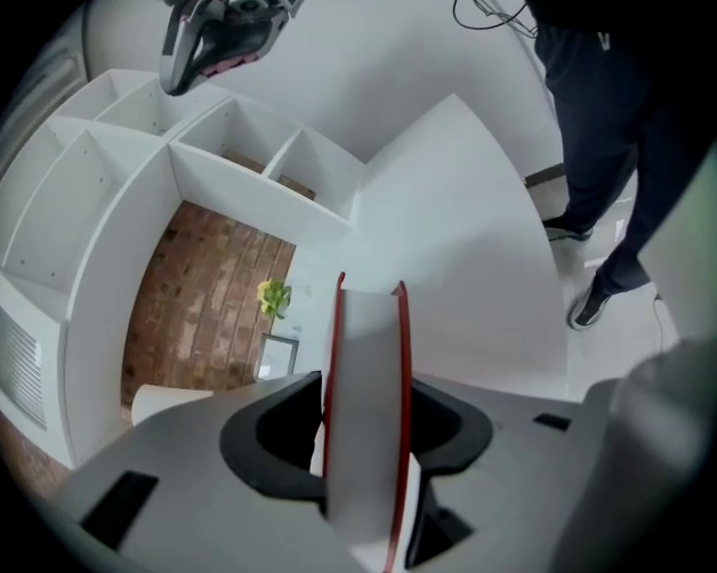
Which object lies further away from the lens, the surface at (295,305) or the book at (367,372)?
the surface at (295,305)
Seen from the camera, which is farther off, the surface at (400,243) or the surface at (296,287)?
the surface at (296,287)
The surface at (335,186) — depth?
0.625 metres
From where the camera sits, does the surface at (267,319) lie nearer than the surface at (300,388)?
no
